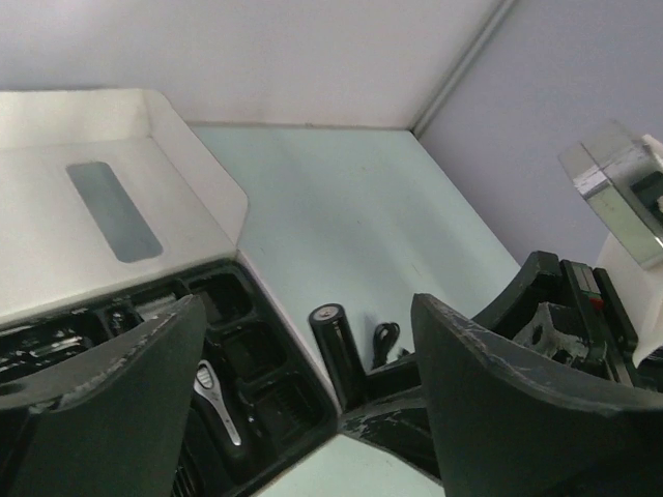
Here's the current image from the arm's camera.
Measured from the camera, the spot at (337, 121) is 84.3 centimeters away.
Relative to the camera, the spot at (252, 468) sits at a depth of 35.1 centimeters.
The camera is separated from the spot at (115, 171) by 48.1 centimeters.
